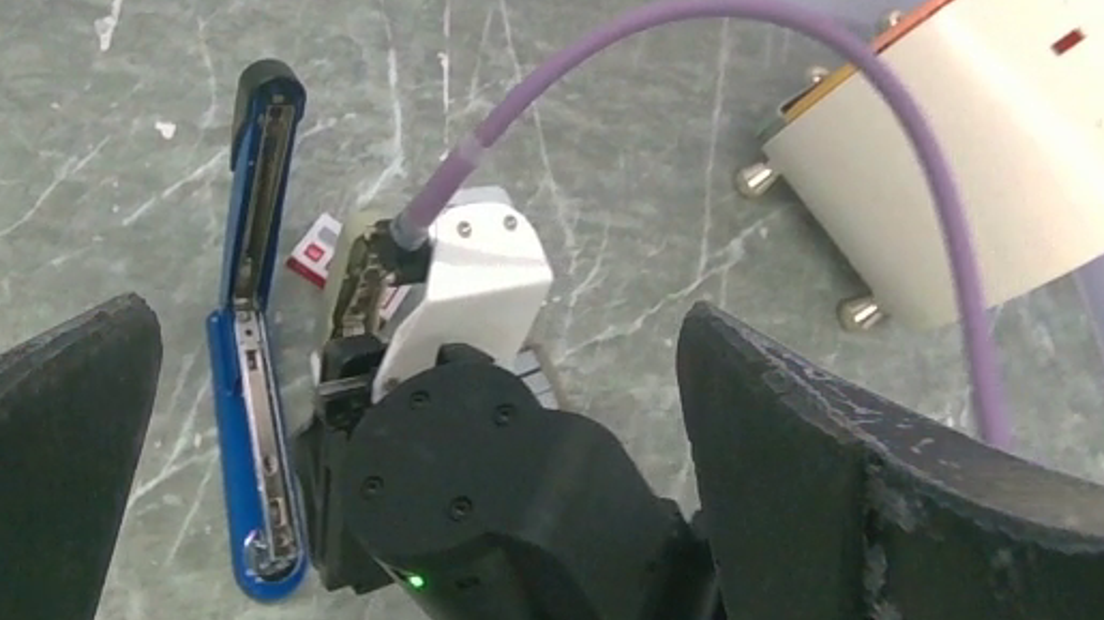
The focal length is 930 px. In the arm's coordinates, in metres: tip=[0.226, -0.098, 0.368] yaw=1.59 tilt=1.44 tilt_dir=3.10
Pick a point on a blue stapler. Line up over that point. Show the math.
Blue stapler: at (269, 548)
Spot straight below the gripper: (154, 610)
Gap right in the image ≈ 0.046 m
Gap up in the image ≈ 0.028 m
Image right, in the arm's axes = (cos(yaw), sin(yaw)) = (cos(1.59), sin(1.59)) = (-0.019, 1.000)
Image up, in the arm's axes = (-sin(yaw), cos(yaw)) = (-1.000, -0.019)
Move = gap right * image right + gap up * image up = 0.046 * (-0.019, 1.000) + 0.028 * (-1.000, -0.019) = (-0.029, 0.045) m
Target = tip + move = (0.226, -0.098) + (-0.029, 0.045) = (0.197, -0.053) m
Length of the move = sqrt((-0.029)^2 + 0.045^2) = 0.054 m
Already lined up (within 0.02 m)? 0.054 >= 0.02, so no
